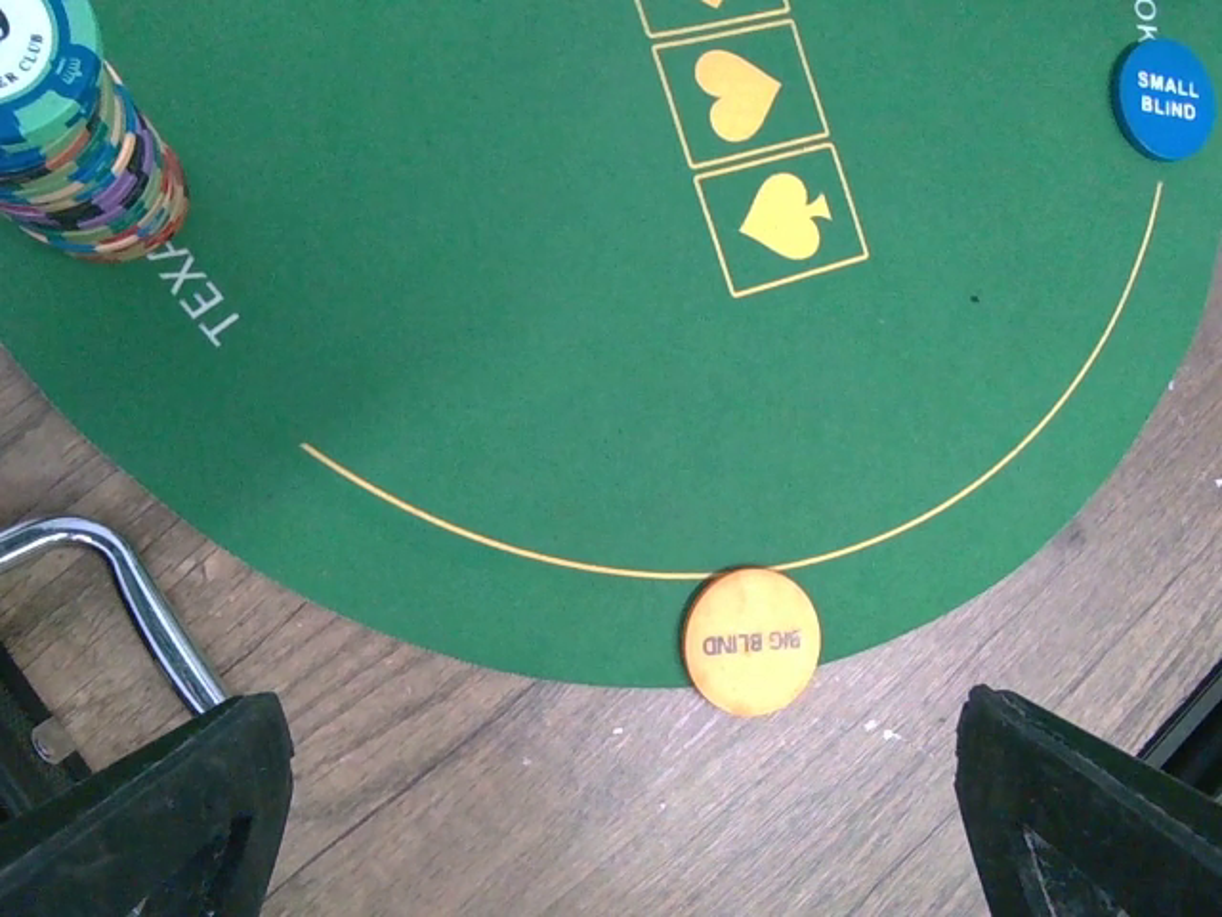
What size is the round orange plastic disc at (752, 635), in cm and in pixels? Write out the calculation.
Actual span ≈ 4.8 cm
Endpoints: (752, 568), (752, 715)
Span in the image = 715 - 568 = 147 px
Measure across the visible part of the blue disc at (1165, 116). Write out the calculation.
Actual span ≈ 4.9 cm
Endpoints: (1165, 41), (1165, 159)
Span in the image = 159 - 41 = 118 px
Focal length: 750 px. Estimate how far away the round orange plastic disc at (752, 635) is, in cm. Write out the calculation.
Depth = focal length * actual span / span in the image = 750 * 4.8 / 147 = 24.5 cm
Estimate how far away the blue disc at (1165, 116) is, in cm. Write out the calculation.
Depth = focal length * actual span / span in the image = 750 * 4.9 / 118 = 31.1 cm
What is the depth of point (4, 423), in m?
0.201
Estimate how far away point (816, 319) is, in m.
0.261
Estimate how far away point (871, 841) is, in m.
0.264
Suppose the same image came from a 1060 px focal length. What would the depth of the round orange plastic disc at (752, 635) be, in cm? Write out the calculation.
Depth = focal length * actual span / span in the image = 1060 * 4.8 / 147 = 34.6 cm
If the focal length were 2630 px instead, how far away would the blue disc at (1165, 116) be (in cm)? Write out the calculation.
Depth = focal length * actual span / span in the image = 2630 * 4.9 / 118 = 109.2 cm
